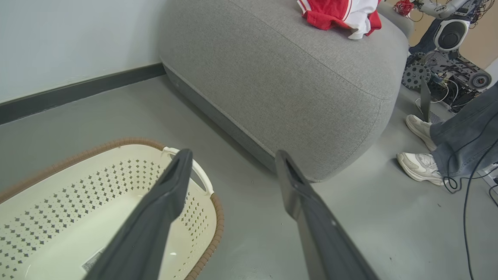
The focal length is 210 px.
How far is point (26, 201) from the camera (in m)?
0.263
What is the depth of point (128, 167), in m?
0.386
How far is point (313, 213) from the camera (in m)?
0.086
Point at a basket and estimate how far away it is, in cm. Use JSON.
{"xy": [33, 237], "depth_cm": 30.2}
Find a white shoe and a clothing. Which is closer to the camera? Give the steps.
White shoe: pixel (418, 164), depth ≈ 79.9 cm
Clothing: pixel (340, 6), depth ≈ 39.0 cm
Comparison: 39.0 < 79.9
Closer: clothing
